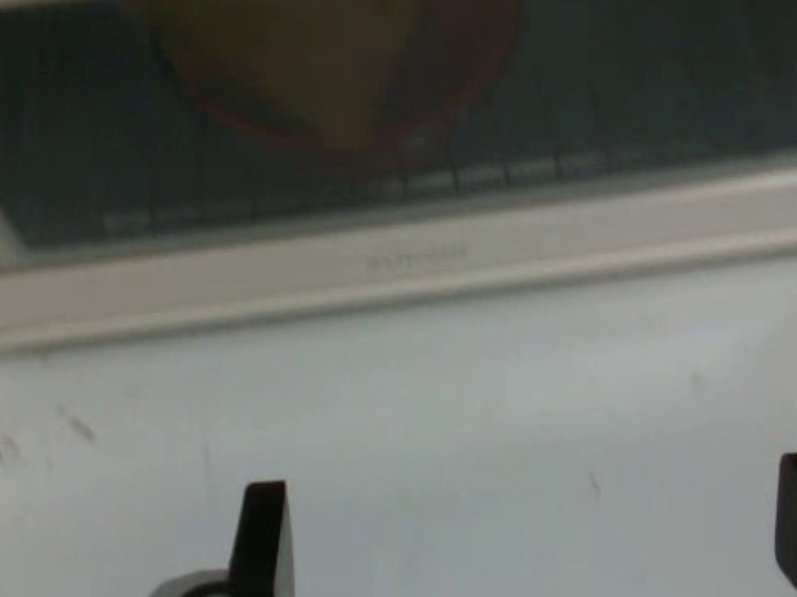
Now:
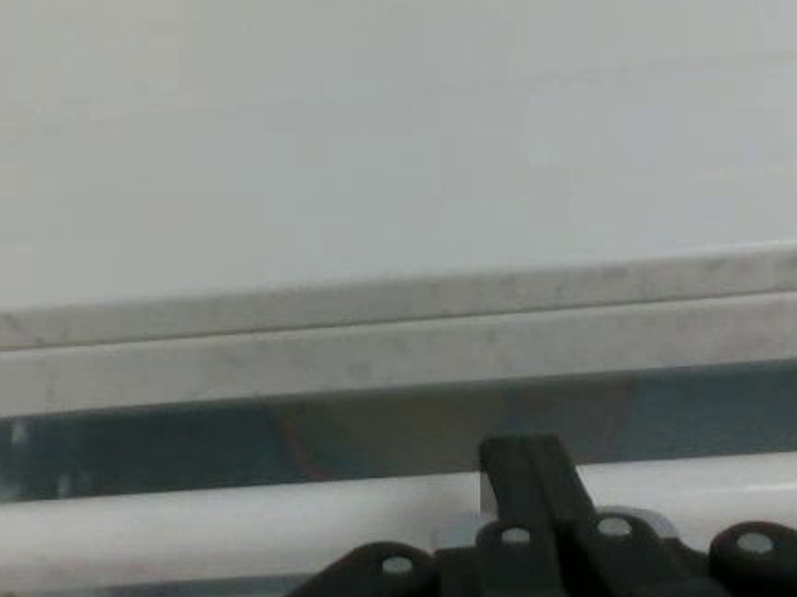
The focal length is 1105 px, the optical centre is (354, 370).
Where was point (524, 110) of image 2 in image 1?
out of view
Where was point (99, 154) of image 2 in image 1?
out of view
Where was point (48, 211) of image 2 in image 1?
out of view
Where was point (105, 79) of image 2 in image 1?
out of view
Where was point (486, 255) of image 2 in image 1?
out of view
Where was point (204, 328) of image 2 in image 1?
out of view
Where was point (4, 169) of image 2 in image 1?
out of view
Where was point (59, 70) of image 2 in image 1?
out of view
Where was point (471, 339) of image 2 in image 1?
out of view
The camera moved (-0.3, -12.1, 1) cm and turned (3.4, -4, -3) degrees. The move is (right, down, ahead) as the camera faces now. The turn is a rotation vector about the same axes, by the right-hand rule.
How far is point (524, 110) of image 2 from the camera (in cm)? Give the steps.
In image 1: out of view, so can't triangulate
Depth ≈ 26.7 cm
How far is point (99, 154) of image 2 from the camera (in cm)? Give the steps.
In image 1: out of view, so can't triangulate
Depth ≈ 27.3 cm
